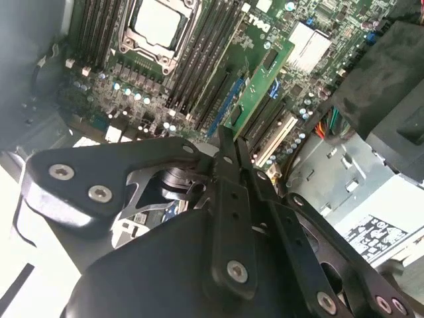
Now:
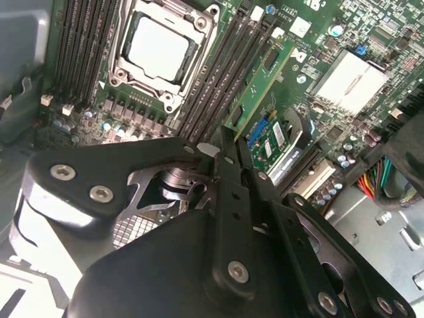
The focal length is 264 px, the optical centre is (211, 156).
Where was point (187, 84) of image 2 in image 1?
[180, 50]
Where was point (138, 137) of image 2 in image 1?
[141, 95]
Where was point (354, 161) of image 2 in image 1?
[312, 113]
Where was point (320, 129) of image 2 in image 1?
[285, 87]
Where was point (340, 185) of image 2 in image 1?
[303, 135]
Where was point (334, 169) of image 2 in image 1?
[296, 120]
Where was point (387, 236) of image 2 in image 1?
[333, 164]
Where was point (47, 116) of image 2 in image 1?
[68, 79]
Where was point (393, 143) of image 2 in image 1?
[337, 93]
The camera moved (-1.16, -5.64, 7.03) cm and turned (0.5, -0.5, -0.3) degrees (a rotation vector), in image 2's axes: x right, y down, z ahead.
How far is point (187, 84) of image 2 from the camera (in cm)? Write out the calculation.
Match in image 1: (180, 50)
Lens distortion: small
With the camera's turn undone = (180, 50) rotated by (-0.5, 0.5, 0.3) degrees = (183, 53)
Parallax in y = 53 - 84 = -31 px
Pixels from centre = 53 - 156 = -103 px
Depth = (focal length * move down - pixels from centre * move ahead) / parallax = (264 * (-5.64) - (-103) * 7.03) / (-31) = (-1488.96 - (-724.09)) / (-31) = -764.87 / (-31) = 24.7 cm
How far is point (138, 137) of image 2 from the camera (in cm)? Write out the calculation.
Match in image 1: (141, 95)
Lens distortion: small
With the camera's turn undone = (141, 95) rotated by (-0.5, 0.5, 0.3) degrees = (144, 97)
Parallax in y = 97 - 137 = -40 px
Pixels from centre = 97 - 156 = -59 px
Depth = (focal length * move down - pixels from centre * move ahead) / parallax = (264 * (-5.64) - (-59) * 7.03) / (-40) = (-1488.96 - (-414.77)) / (-40) = -1074.19 / (-40) = 26.9 cm
